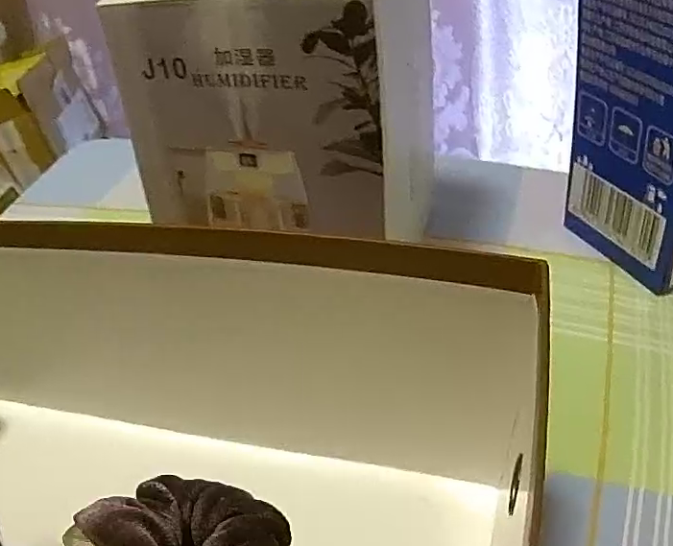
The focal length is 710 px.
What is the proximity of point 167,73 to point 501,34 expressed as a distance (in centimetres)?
113.0

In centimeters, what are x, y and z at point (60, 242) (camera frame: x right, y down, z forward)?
(-10.8, -1.4, 27.0)

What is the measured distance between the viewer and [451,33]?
1.330m

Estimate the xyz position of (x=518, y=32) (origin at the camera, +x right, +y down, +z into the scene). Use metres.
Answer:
(0.362, -0.469, 1.305)

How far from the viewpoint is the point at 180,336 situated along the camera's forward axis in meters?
0.285

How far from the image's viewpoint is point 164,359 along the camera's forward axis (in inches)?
11.63

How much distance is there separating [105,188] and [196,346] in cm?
29.6

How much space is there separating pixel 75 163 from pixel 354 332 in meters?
0.409

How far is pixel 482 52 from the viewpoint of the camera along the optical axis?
1.350 metres

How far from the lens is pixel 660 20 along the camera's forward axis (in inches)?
13.25

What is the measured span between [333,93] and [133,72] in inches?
3.93

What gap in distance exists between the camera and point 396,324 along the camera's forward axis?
255 millimetres

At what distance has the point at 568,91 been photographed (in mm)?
1343

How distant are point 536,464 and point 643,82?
0.908 ft

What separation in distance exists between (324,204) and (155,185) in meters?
0.094

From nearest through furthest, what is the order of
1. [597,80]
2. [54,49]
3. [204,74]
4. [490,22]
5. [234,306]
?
[234,306], [204,74], [597,80], [54,49], [490,22]

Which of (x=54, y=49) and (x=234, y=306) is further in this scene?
(x=54, y=49)

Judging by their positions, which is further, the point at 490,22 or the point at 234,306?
the point at 490,22

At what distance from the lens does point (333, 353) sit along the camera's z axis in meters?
0.271

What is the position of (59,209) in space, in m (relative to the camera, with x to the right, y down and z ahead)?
(-0.207, -0.053, 0.520)

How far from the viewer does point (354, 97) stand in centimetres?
31.2

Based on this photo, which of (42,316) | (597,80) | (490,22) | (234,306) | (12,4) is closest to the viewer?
(234,306)
